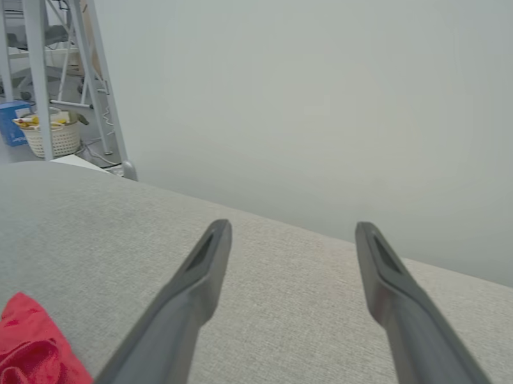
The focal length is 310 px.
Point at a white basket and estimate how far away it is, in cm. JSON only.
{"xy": [66, 134], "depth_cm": 145.2}
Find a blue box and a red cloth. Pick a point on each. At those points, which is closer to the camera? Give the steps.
Blue box: pixel (11, 110), depth: about 156.7 cm
Red cloth: pixel (34, 381), depth: about 18.6 cm
Depths: 18.6 < 156.7
Closer: red cloth
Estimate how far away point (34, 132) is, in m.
1.429
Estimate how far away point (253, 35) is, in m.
0.553
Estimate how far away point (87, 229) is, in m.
0.397
